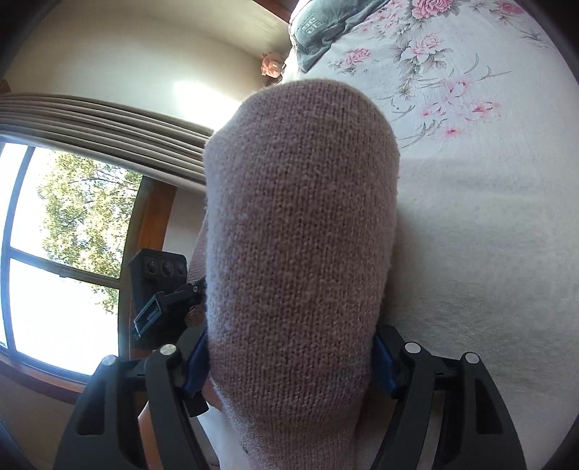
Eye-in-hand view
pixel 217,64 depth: 115 cm
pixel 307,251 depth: 7 cm
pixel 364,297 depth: 8 cm
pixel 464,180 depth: 11 cm
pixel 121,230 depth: 97 cm
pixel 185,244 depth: 110 cm
